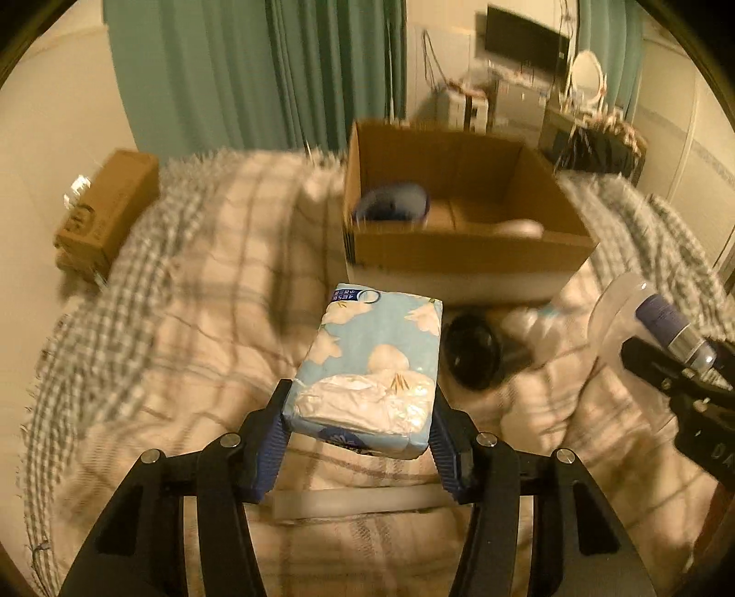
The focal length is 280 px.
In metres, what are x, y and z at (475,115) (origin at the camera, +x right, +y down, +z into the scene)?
(0.724, -1.218, 1.309)

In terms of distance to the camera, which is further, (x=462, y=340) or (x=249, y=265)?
(x=249, y=265)

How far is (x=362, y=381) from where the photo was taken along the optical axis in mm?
94

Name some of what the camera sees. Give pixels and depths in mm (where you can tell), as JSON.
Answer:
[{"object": "white soft toy", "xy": [528, 317], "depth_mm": 209}, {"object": "open cardboard box", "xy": [464, 248], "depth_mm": 182}, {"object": "small brown carton", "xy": [106, 211]}, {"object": "light-blue tissue pack", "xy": [372, 363], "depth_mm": 99}, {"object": "black cup", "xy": [473, 354], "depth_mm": 199}]

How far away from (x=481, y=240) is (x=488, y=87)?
195.3cm

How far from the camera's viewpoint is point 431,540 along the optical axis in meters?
0.13

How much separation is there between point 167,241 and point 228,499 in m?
0.34

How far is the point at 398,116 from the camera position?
1.75m

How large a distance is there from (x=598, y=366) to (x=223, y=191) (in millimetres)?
464

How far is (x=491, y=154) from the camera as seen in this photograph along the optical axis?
0.919 feet

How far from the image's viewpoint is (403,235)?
0.570 ft

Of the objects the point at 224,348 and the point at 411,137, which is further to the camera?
the point at 411,137

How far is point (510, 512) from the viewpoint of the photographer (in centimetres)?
4.5

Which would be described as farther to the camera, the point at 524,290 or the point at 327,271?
the point at 327,271

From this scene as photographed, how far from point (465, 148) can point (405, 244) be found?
0.21 m

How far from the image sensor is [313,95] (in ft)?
5.29

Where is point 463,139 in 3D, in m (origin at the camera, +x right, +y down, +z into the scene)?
(0.125, -0.204, 0.270)

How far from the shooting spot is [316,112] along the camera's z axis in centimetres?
172.5
